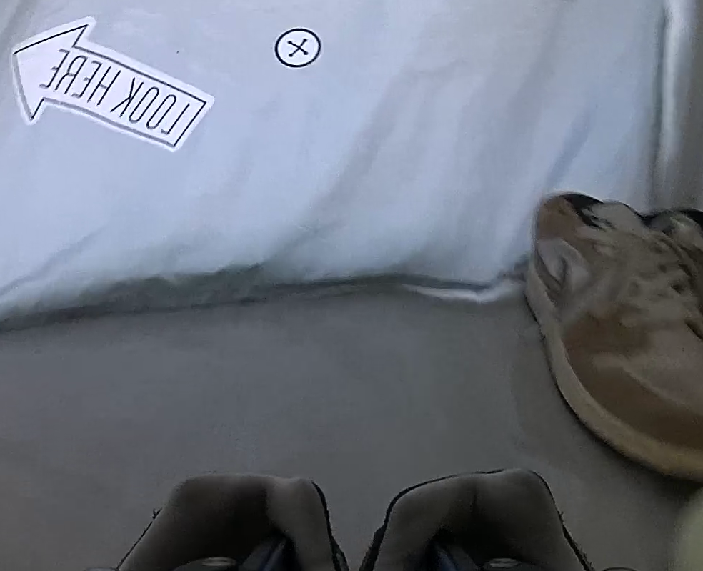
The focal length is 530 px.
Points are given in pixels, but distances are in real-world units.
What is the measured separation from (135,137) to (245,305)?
17.0 centimetres

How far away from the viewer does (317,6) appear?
0.352 metres

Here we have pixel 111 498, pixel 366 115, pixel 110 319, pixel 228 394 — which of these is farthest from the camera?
pixel 366 115

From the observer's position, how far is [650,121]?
41.0 cm

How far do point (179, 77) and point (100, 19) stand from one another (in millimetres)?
79

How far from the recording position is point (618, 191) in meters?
0.433

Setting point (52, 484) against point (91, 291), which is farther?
point (91, 291)

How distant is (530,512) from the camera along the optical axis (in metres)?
0.106

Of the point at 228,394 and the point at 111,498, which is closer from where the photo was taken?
the point at 111,498

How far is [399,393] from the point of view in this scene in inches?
9.84

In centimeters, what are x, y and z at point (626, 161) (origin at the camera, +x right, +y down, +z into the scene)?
(23.9, -12.3, 42.3)

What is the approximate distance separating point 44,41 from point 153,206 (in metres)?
0.168

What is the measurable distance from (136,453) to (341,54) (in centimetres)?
30.3

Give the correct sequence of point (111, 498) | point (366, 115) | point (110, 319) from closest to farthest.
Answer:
point (111, 498)
point (110, 319)
point (366, 115)

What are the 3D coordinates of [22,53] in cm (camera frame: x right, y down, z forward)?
(-24.1, -19.3, 32.1)

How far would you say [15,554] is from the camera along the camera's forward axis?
16.6cm

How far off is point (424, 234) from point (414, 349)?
6.46 inches

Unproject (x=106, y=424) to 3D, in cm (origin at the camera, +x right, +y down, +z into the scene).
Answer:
(-12.2, 6.3, 23.8)

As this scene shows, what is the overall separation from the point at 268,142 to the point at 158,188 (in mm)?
93

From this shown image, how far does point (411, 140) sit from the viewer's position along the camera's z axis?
40.5cm

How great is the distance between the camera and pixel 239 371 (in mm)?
271

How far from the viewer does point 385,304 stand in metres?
0.328

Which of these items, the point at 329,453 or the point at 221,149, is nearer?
the point at 329,453
